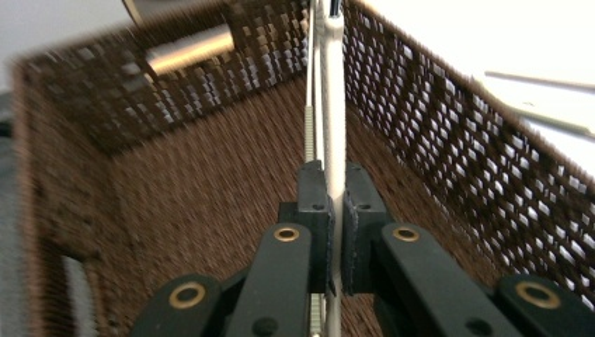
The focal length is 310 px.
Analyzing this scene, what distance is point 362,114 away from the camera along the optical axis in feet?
1.06

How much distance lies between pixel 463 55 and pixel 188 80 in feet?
1.13

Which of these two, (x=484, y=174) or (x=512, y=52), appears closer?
(x=484, y=174)

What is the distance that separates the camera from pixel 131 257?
244 millimetres

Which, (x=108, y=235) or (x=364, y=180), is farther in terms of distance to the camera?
(x=108, y=235)

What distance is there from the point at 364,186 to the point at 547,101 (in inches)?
15.12

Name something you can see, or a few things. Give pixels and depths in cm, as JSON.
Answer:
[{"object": "pale bar", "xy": [333, 106], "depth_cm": 8.5}]

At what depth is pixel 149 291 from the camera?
0.791 feet

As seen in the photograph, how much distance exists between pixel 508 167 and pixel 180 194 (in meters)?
0.26

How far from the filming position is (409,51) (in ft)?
0.73

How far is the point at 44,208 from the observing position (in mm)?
165

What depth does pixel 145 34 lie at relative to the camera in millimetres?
249

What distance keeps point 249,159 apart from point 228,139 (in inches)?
1.37

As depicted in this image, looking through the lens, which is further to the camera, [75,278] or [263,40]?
[263,40]

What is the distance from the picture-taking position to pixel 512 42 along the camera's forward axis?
40.9cm

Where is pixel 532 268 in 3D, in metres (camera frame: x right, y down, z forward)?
(0.166, 0.071, 0.213)

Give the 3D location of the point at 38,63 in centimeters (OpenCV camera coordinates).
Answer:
(-19.3, -7.8, 22.4)

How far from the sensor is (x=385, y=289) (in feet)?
0.24
